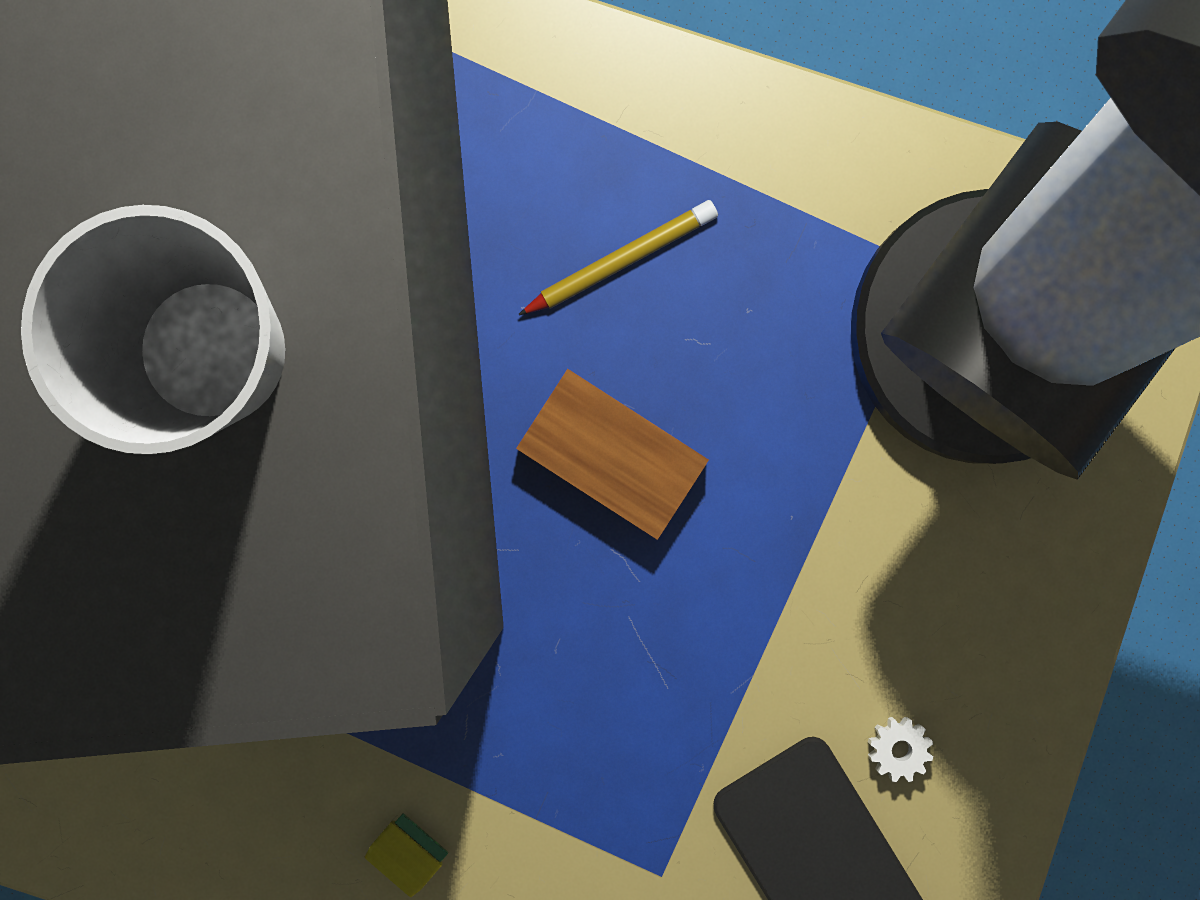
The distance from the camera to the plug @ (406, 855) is 1.22 m.
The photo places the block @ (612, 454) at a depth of 1.20 m.
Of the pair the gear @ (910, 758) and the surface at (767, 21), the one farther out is the surface at (767, 21).
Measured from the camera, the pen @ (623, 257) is 1.22 m away.
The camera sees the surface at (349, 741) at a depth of 1.23 m.
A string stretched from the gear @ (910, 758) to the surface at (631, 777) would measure 0.15 m.
